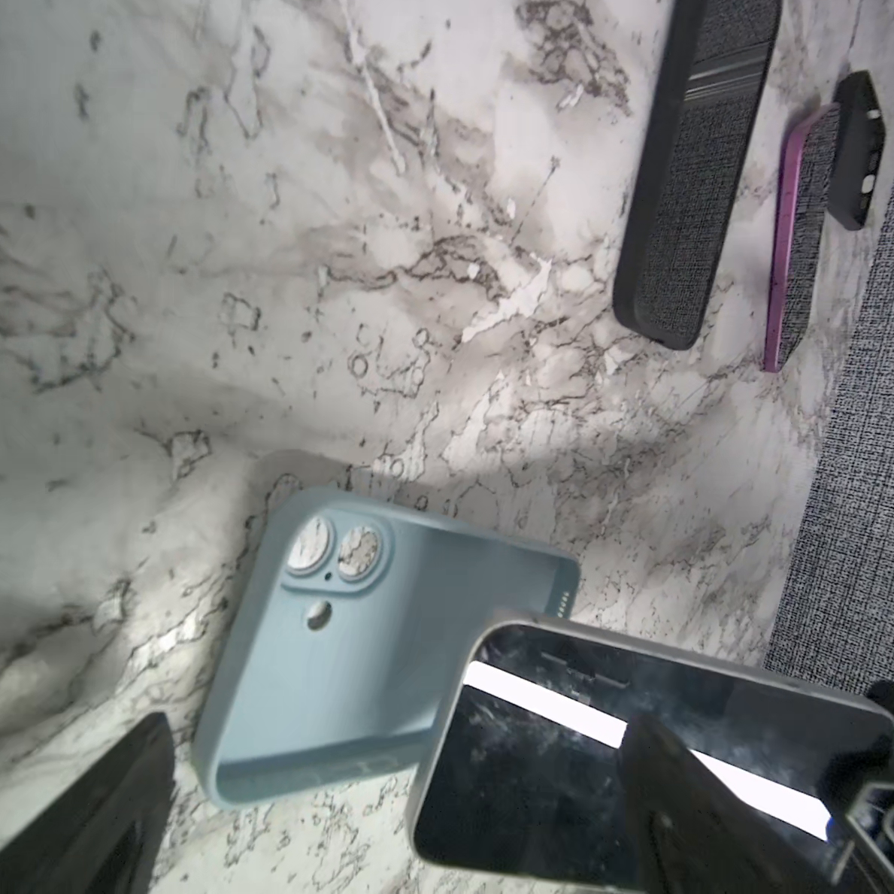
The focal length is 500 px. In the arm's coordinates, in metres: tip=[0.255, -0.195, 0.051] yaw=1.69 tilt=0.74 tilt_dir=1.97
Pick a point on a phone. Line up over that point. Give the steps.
Phone: pixel (806, 165)
Going straight down, the gripper lands at: (268, 633)
Offset right in the picture: about 0.353 m
Offset up in the picture: about 0.147 m
Picture right, in the arm's axes = (cos(yaw), sin(yaw)) = (cos(1.69), sin(1.69)) = (-0.119, 0.993)
Picture up, in the arm's axes = (-sin(yaw), cos(yaw)) = (-0.993, -0.119)
Move = offset right * picture right + offset up * picture up = 0.353 * (-0.119, 0.993) + 0.147 * (-0.993, -0.119) = (-0.188, 0.333) m
Target = tip + move = (0.255, -0.195) + (-0.188, 0.333) = (0.067, 0.138) m
Distance to move = sqrt((-0.188)^2 + 0.333^2) = 0.382 m
Lined up before the move (within 0.02 m)? 0.382 >= 0.02, so no
